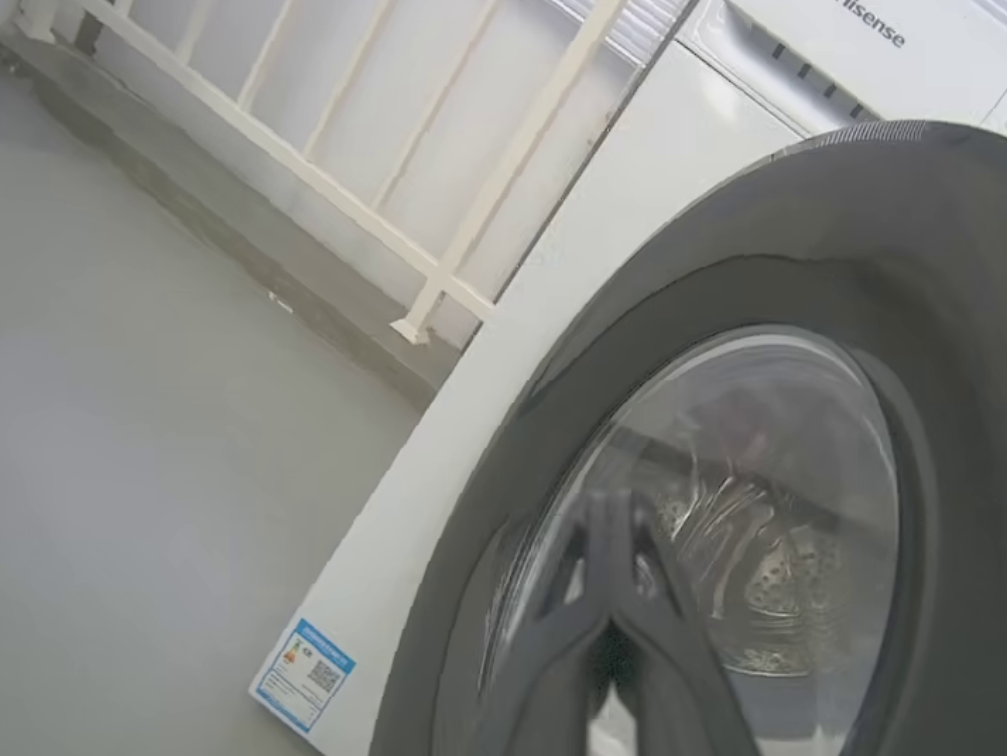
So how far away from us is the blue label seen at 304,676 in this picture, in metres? About 0.679 m.
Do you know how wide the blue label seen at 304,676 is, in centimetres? 7.2 cm wide.
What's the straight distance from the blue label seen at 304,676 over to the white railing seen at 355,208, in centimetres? It's about 122.6 cm.
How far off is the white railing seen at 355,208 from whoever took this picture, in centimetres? The white railing seen at 355,208 sits about 157.8 cm away.
